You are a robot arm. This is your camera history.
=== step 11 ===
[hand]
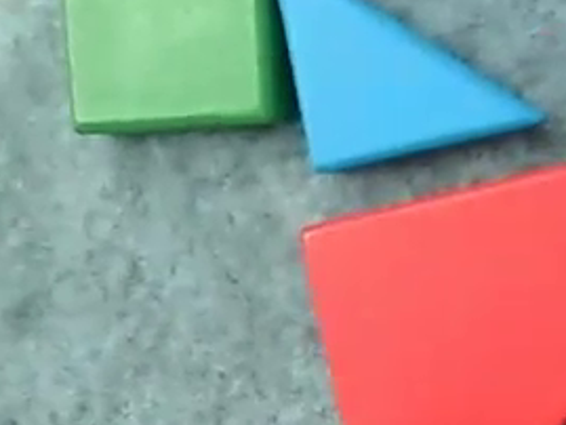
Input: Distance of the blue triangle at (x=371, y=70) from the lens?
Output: 141mm
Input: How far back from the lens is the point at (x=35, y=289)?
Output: 178mm
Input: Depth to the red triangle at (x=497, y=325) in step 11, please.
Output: 136mm
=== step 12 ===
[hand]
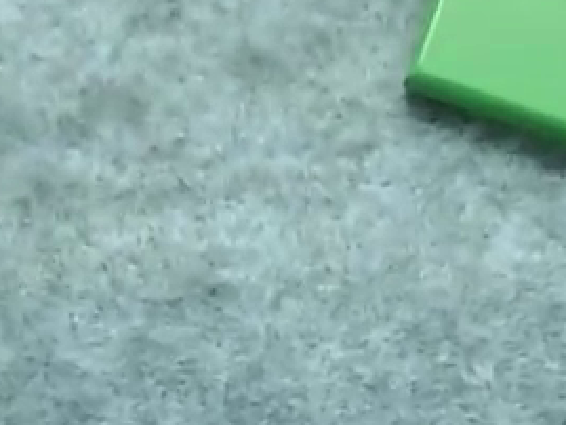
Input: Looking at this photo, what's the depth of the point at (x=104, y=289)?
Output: 170mm
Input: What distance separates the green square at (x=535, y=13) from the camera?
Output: 170mm
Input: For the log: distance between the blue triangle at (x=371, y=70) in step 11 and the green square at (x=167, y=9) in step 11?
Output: 36mm
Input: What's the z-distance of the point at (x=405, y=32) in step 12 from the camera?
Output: 178mm
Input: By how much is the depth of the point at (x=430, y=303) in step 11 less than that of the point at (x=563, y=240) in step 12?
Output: 32mm
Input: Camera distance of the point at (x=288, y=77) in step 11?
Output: 151mm
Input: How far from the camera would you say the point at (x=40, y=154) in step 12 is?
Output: 175mm
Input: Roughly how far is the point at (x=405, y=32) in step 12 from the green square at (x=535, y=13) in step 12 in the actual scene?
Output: 23mm
